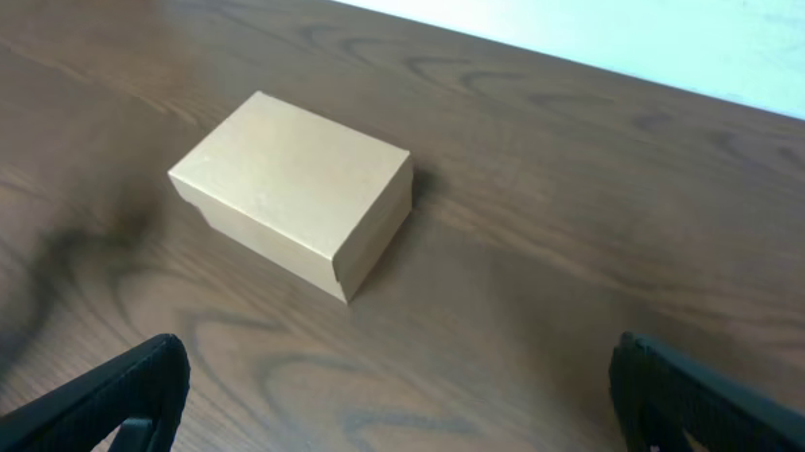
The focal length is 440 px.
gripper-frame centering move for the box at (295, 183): left by 3.6 in / down by 2.9 in
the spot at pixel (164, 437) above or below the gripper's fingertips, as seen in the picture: below
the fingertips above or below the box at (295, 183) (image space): below
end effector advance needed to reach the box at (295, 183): 11.8 in
